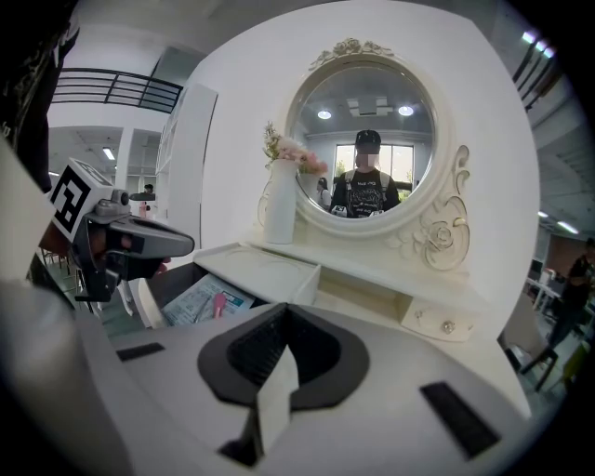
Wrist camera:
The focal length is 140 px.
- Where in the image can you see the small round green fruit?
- I can't see the small round green fruit here.
